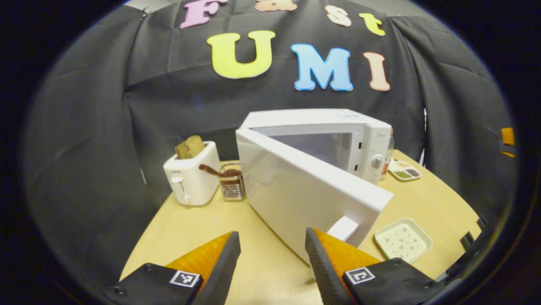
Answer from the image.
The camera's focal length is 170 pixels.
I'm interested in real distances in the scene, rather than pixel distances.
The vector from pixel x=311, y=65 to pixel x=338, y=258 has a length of 92.5 cm.
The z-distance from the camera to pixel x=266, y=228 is 39.6 cm.
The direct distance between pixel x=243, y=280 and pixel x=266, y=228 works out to 18.0 cm.
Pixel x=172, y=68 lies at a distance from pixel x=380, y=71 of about 122.2 cm.
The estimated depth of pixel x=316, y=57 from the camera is 73.4 cm.
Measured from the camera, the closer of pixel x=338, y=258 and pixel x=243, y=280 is pixel x=338, y=258.
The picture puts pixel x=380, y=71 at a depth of 77.4 cm.
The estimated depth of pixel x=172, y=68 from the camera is 62.8 cm.
